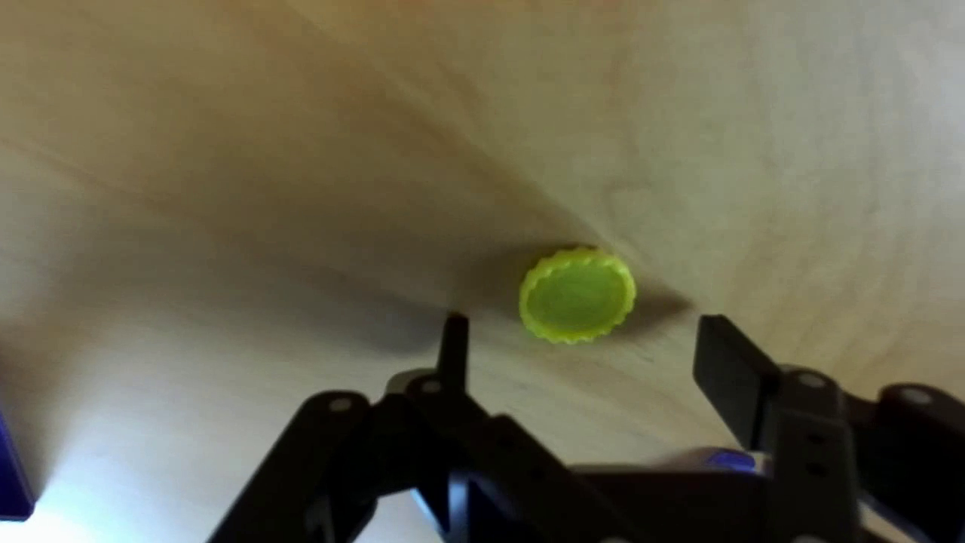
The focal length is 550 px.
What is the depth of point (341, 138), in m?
0.12
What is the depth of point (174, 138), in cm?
12.0
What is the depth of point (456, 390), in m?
0.12
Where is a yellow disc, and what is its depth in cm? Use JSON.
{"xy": [577, 291], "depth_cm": 15.0}
